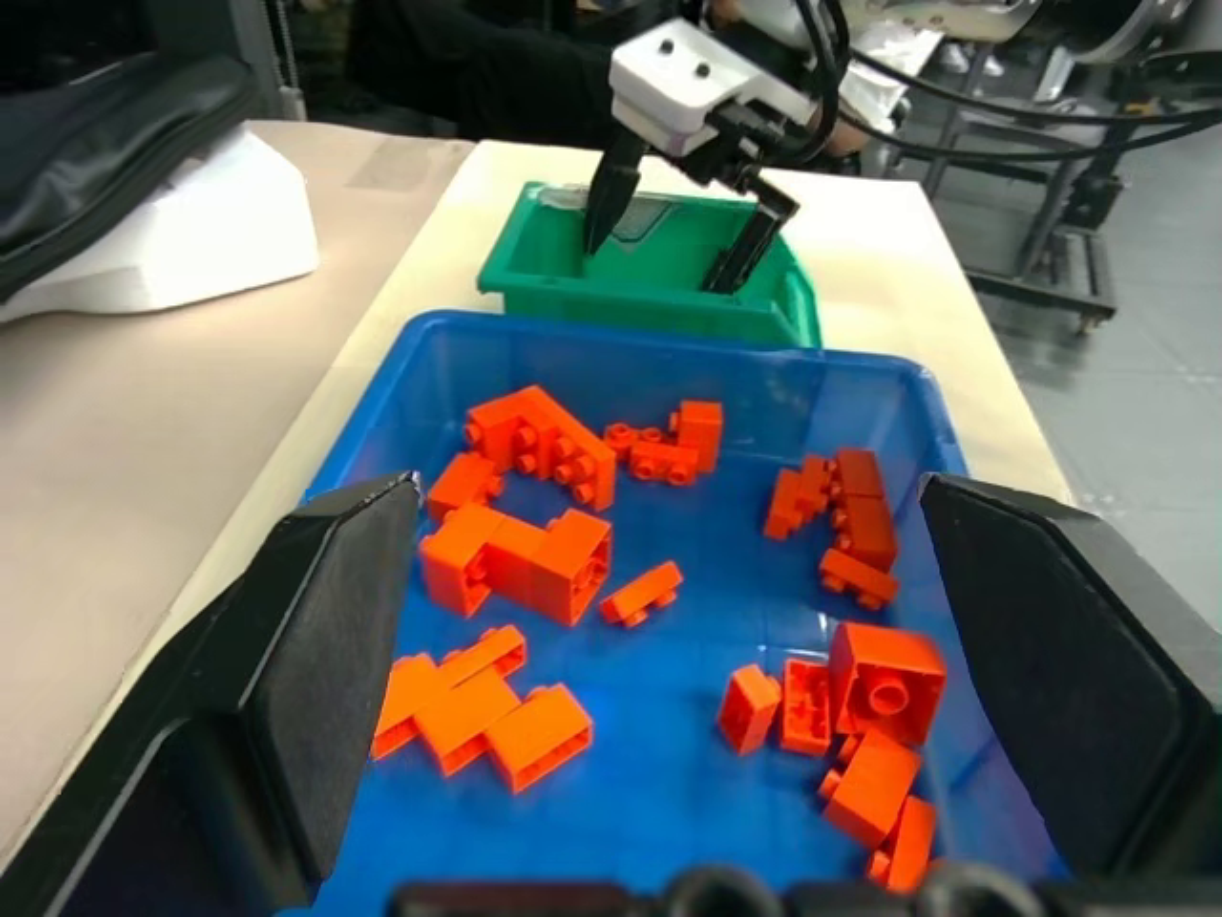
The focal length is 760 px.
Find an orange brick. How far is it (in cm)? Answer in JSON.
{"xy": [545, 734], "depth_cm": 23.1}
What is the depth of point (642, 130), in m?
0.316
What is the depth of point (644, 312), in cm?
33.6
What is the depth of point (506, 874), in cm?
21.4
